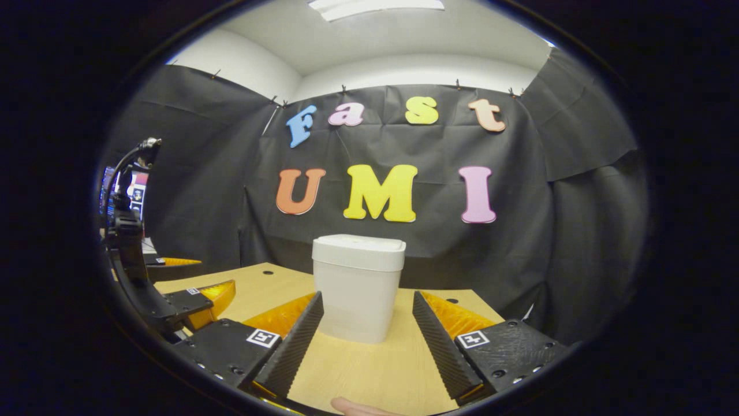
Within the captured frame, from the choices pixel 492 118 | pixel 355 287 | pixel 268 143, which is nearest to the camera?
pixel 355 287

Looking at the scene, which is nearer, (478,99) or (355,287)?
(355,287)

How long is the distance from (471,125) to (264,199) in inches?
50.88

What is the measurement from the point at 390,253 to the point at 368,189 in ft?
1.99

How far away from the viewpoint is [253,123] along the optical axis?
93.1cm

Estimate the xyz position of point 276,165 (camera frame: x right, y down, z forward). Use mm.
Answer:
(-618, -360, 1039)

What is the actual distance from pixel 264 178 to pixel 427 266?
43.28 inches

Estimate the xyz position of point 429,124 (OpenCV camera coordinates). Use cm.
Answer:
(31.0, -55.6, 85.7)

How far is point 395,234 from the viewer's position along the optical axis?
846 millimetres

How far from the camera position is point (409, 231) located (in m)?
0.83

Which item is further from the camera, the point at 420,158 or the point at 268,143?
the point at 268,143

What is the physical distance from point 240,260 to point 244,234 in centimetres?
20.0

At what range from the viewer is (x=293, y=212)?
958 millimetres

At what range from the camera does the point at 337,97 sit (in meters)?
1.05

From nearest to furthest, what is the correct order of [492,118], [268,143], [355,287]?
[355,287], [492,118], [268,143]

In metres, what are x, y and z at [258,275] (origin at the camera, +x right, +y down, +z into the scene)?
(-0.549, 0.333, 0.721)

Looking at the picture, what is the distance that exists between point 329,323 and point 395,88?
138.6 cm

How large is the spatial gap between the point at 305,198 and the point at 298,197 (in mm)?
48

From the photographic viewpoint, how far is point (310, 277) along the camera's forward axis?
2.714ft

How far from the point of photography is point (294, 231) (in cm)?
93.8

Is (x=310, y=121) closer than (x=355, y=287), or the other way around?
(x=355, y=287)

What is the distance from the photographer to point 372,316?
1.111ft

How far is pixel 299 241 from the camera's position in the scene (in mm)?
924
